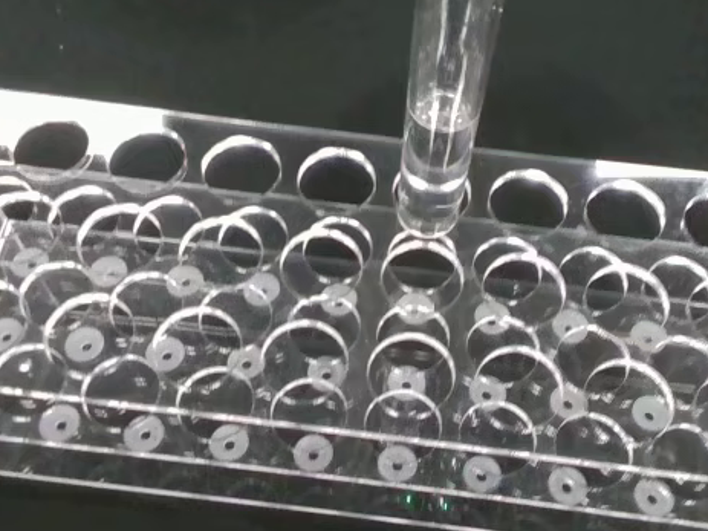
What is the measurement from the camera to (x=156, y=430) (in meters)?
0.27

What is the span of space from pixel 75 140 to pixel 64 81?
0.098 feet

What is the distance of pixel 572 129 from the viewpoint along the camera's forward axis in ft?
1.06

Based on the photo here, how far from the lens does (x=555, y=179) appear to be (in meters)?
0.23

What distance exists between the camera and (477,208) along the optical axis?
0.23 m

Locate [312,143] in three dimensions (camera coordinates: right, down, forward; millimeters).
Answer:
(-10, -31, 236)

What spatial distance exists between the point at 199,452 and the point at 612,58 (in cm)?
20.2

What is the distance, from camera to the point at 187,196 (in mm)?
242

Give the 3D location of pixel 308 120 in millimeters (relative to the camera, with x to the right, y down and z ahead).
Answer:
(-16, -51, 323)

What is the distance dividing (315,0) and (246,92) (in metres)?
0.05

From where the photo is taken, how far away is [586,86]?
0.33m

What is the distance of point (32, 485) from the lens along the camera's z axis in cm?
26.1

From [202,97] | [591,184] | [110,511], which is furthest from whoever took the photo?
[202,97]

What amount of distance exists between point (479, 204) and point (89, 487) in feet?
0.43

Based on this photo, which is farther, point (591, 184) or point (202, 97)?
point (202, 97)

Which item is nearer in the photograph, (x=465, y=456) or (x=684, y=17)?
(x=465, y=456)

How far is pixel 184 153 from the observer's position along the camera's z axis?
23.5cm

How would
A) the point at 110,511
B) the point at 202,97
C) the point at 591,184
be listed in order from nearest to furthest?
the point at 591,184
the point at 110,511
the point at 202,97

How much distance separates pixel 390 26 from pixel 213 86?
0.229ft

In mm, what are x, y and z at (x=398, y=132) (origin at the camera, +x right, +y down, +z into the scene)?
(15, -46, 322)

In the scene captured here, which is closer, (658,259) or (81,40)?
(658,259)

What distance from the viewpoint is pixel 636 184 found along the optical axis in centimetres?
22.8

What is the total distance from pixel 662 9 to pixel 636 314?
14.1 centimetres
